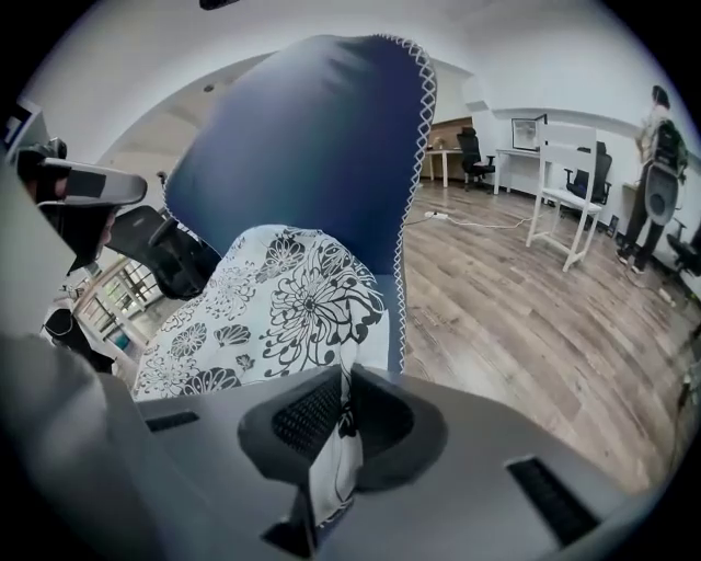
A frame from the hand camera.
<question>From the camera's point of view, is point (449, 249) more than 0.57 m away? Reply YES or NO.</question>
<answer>YES</answer>
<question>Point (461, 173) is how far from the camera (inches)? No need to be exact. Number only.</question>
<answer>107</answer>
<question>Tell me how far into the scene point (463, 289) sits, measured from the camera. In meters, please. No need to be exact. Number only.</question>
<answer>0.71</answer>
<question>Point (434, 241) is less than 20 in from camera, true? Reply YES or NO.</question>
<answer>NO</answer>
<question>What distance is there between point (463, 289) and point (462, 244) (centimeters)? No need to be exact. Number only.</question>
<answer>47</answer>
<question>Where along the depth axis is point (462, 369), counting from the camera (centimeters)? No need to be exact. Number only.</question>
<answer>45</answer>
